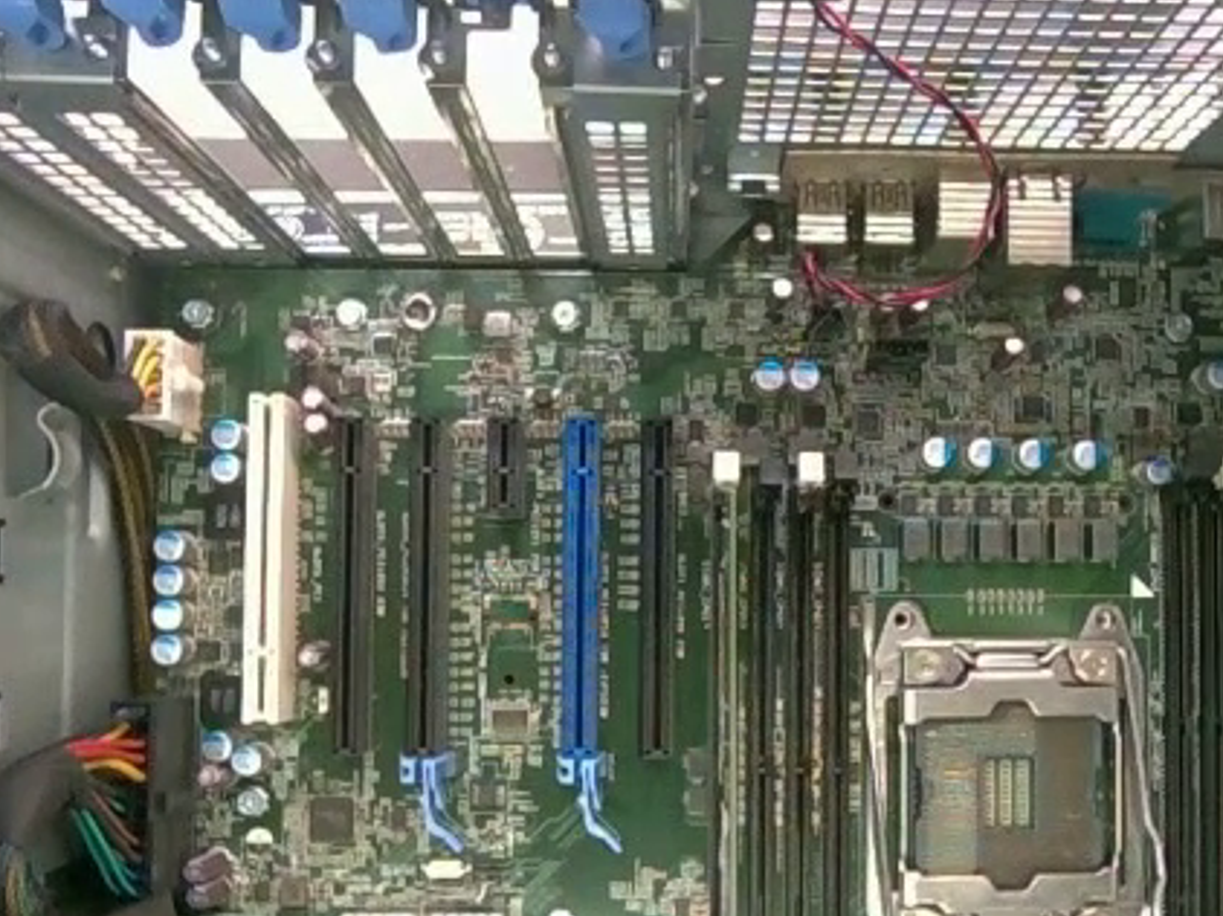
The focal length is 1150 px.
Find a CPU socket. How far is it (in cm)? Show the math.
Pixel: (1012, 833)
Endpoints: (870, 792), (1149, 792)
Apparent size = 1149 − 870 = 279 px
Actual size ≈ 7.7 cm
Distance from the camera = focal length × actual size ÷ apparent size = 1150 × 7.7 ÷ 279 = 31.7 cm
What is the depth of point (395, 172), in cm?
24.9
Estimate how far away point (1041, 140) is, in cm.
27.7
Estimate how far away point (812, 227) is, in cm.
30.1
